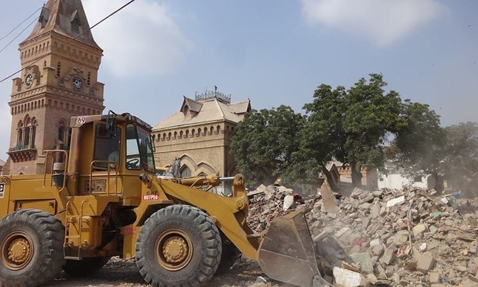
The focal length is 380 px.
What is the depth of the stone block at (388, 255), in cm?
677.3
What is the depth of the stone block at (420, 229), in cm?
773.0
